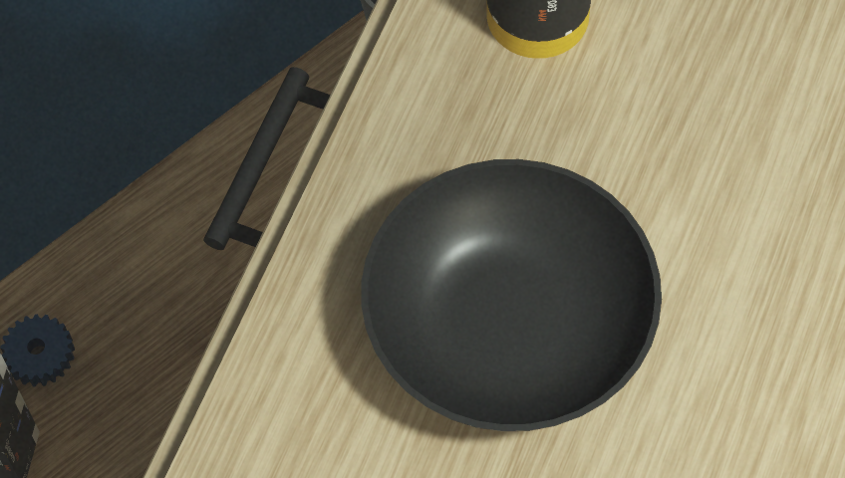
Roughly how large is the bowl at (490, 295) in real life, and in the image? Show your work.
Actual size ≈ 12.8 cm
Opposite edges: (361, 295), (661, 295)
Apparent size = 661 − 361 = 300 px
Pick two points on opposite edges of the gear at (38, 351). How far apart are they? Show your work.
Actual size ≈ 4.5 cm
Opposite edges: (23, 320), (54, 382)
Apparent size = √((54 − 23)² + (382 − 320)²) = 69 px
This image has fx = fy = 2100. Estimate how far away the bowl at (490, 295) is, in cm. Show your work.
Distance from the camera = focal length × actual size ÷ apparent size = 2100 × 12.8 ÷ 300 = 89.6 cm
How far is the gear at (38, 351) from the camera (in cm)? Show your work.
Distance from the camera = focal length × actual size ÷ apparent size = 2100 × 4.5 ÷ 69 = 137.0 cm
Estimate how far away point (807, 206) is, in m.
0.947
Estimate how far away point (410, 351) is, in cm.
90.6
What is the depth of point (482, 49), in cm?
98.8
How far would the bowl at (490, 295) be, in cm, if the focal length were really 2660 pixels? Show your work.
Distance from the camera = focal length × actual size ÷ apparent size = 2660 × 12.8 ÷ 300 = 113.5 cm
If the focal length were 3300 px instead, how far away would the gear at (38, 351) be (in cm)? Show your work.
Distance from the camera = focal length × actual size ÷ apparent size = 3300 × 4.5 ÷ 69 = 215.2 cm
